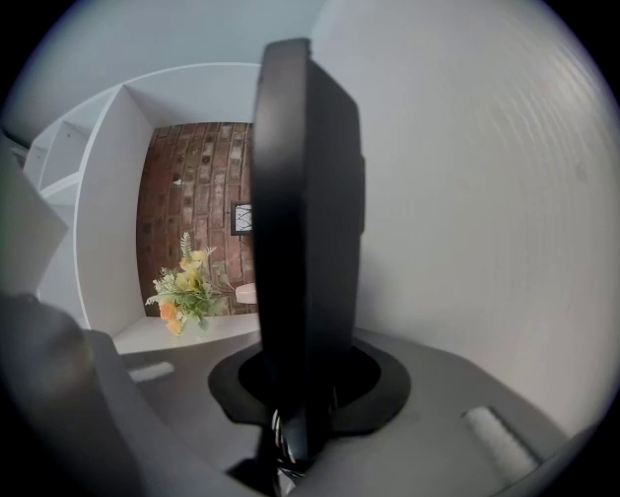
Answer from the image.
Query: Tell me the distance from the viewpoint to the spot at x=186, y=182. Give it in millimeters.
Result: 439
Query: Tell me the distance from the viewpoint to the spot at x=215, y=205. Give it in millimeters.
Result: 479
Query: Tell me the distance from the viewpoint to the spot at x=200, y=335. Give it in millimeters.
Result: 247
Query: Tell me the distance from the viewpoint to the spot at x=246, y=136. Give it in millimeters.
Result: 503
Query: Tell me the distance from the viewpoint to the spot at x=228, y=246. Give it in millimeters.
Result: 498
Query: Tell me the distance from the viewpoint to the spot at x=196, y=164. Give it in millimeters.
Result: 446
